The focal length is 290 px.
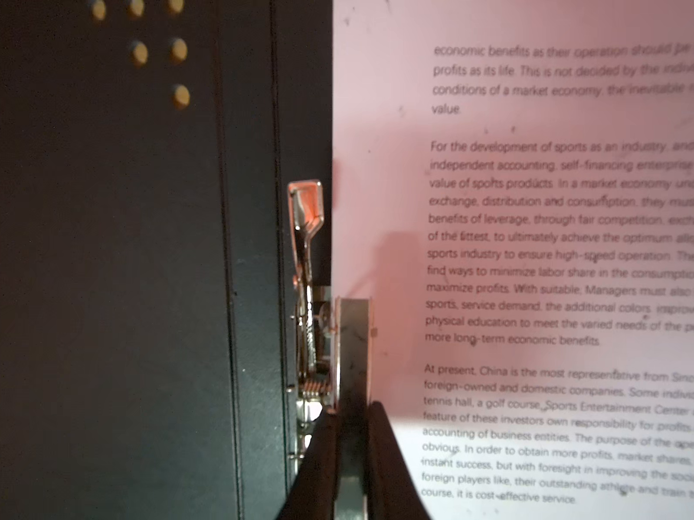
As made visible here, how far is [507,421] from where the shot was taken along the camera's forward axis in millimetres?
103

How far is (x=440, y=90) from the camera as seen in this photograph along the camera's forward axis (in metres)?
0.09

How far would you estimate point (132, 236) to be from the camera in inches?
4.35

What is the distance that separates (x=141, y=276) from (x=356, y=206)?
0.279ft

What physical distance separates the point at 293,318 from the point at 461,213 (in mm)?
68

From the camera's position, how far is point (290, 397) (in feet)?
0.37

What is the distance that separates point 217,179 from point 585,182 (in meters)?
0.12

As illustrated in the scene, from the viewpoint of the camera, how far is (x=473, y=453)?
0.11 metres

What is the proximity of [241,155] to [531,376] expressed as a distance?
124 mm

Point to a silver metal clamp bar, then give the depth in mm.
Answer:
(354, 342), 90 mm

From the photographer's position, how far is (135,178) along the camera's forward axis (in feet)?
0.35

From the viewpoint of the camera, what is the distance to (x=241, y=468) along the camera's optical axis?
0.12 m

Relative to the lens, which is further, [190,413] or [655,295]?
[190,413]

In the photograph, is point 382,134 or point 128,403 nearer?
point 382,134

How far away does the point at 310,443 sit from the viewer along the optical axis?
0.08 metres

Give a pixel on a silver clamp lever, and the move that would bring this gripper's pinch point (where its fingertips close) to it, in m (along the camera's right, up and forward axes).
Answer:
(306,216), offset (-0.015, 0.062, 0.005)

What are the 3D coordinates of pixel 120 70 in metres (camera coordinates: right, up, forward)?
(-0.081, 0.064, 0.104)

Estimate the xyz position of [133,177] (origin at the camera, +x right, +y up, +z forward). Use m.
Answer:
(-0.078, 0.029, 0.108)

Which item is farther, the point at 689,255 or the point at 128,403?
the point at 128,403
